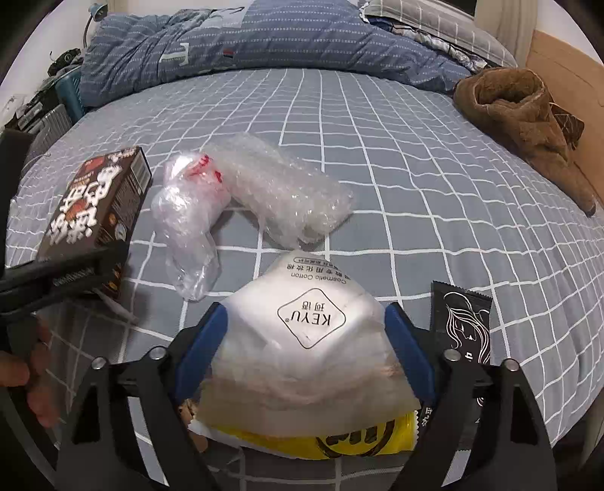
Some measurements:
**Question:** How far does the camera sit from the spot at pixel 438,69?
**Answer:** Around 51.1 cm.

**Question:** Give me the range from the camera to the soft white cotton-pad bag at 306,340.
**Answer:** 9.1 cm, roughly.

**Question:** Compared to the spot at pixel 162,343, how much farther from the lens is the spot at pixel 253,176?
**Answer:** by 4.3 cm

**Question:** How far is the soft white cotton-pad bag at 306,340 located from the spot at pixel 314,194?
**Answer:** My estimate is 9.8 cm.

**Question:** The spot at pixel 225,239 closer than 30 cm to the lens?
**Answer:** yes

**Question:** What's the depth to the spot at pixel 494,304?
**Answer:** Estimated at 14.1 cm.

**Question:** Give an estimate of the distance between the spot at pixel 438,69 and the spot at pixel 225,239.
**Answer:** I get 84.0 cm.

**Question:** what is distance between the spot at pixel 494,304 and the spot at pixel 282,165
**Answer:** Roughly 20.8 cm.

